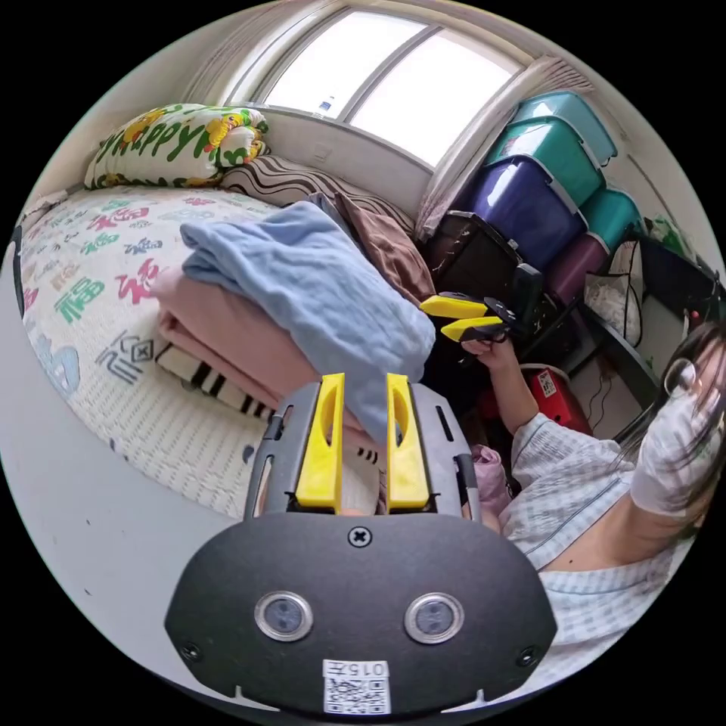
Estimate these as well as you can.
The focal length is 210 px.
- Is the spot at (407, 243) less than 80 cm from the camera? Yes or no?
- Yes
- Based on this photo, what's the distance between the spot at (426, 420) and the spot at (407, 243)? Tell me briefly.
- The Euclidean distance from the spot at (426, 420) to the spot at (407, 243) measures 61.2 cm.
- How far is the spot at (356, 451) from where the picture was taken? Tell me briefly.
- Along the camera's viewing axis, the spot at (356, 451) is 23.8 cm out.
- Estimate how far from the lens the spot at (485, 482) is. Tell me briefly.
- Relative to the camera, the spot at (485, 482) sits at a depth of 45.6 cm.
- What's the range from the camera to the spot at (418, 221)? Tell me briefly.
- The estimated depth of the spot at (418, 221) from the camera is 92.1 cm.
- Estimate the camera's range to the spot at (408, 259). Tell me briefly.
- From the viewpoint of this photo, the spot at (408, 259) is 50.6 cm away.
